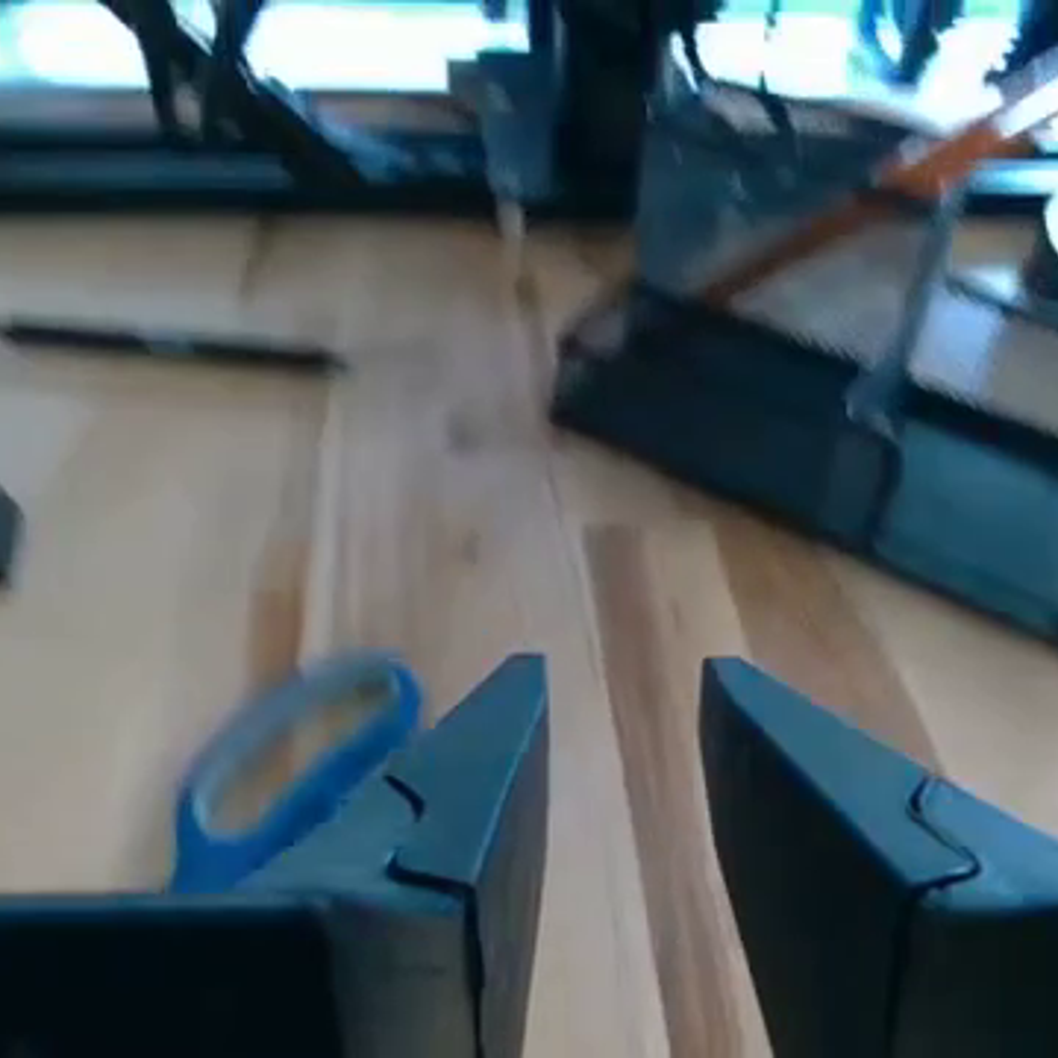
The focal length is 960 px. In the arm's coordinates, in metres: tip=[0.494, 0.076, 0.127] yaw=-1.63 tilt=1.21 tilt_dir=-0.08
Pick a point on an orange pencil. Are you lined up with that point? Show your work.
Orange pencil: pixel (918, 168)
Going straight down, the gripper lands: below the picture
Error right in the picture ≈ 0.101 m
Error up in the picture ≈ 0.217 m
Picture right, in the arm's axes = (cos(yaw), sin(yaw)) = (cos(-1.63), sin(-1.63)) = (-0.059, -0.998)
Picture up, in the arm's axes = (-sin(yaw), cos(yaw)) = (0.998, -0.059)
Move = error right × picture right + error up × picture up = 0.101 × (-0.059, -0.998) + 0.217 × (0.998, -0.059) = (0.211, -0.114) m
New position = tip + move = (0.494, 0.076) + (0.211, -0.114) = (0.705, -0.038) m
Distance to move = √(0.211² + (-0.114)²) = 0.240 m
Lined up (within 0.02 m)? 0.240 ≥ 0.02, so no
